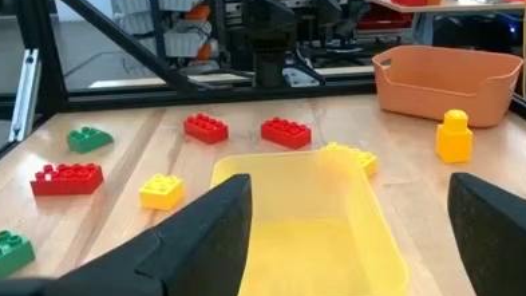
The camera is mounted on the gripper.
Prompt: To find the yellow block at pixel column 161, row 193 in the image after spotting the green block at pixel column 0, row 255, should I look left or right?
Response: Right

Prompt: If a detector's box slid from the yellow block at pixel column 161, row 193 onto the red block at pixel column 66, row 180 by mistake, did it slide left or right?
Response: Left

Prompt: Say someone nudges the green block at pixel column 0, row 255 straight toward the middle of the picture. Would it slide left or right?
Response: Right

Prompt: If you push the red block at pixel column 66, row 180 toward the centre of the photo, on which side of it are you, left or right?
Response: Left

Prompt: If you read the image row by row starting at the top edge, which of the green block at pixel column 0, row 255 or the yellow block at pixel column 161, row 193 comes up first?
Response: The yellow block

